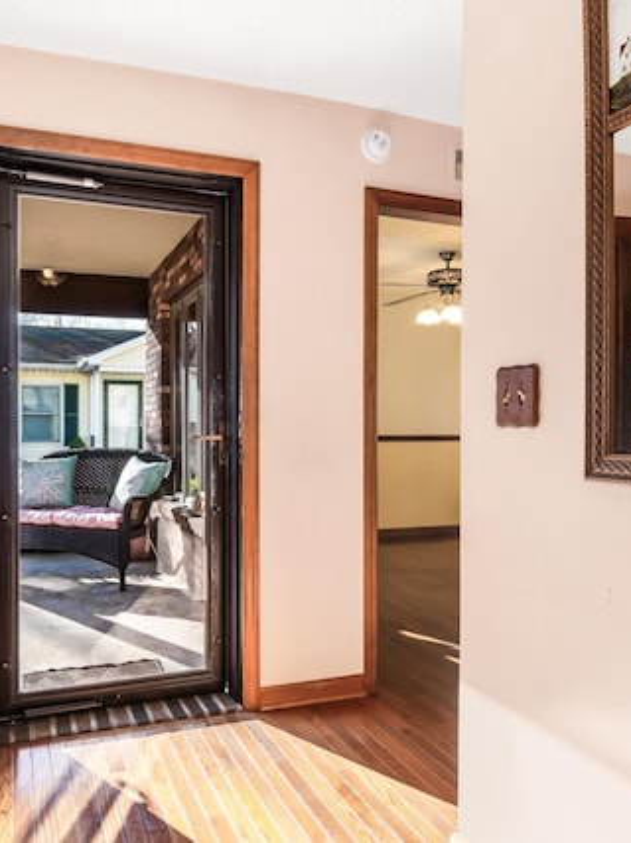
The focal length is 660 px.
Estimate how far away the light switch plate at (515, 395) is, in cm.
145.4
